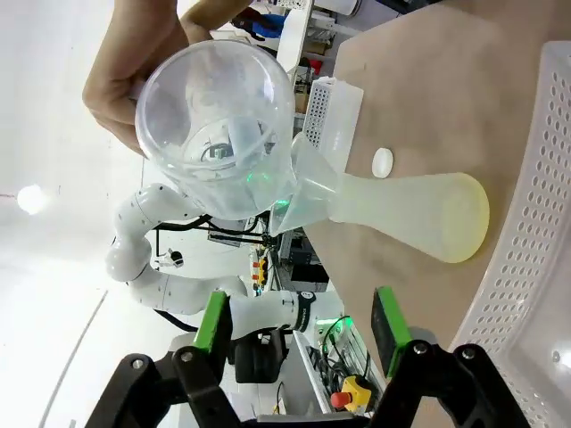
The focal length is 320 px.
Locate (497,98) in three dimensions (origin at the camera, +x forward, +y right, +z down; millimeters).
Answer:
(296, 241, -138)

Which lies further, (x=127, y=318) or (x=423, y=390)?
(x=127, y=318)

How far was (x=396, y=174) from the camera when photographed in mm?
511

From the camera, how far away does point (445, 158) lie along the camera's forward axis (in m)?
0.389

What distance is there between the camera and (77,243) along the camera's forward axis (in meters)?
3.607

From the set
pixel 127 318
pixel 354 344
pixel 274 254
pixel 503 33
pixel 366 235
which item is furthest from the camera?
pixel 127 318

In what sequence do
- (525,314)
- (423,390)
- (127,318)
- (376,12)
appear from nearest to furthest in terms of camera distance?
(423,390) < (525,314) < (376,12) < (127,318)

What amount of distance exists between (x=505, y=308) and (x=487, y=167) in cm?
16.6

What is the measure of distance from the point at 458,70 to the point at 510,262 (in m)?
0.290

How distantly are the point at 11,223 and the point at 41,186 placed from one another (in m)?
0.807

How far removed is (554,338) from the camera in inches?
7.68

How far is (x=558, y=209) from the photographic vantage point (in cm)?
19.7

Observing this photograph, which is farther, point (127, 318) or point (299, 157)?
point (127, 318)

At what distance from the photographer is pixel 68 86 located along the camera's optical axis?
3162mm

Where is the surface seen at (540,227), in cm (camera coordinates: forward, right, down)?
(20.0, 20.1, 0.7)

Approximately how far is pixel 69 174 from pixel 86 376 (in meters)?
2.635

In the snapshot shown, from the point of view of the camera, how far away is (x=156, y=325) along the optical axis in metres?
3.118

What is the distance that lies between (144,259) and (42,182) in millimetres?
4055

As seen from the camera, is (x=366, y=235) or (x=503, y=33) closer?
(x=503, y=33)

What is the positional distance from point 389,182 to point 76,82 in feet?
14.145

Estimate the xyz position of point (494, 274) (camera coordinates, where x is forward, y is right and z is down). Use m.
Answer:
(0.210, 0.160, 0.043)

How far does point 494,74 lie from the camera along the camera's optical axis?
29.8cm

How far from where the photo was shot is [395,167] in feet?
1.700
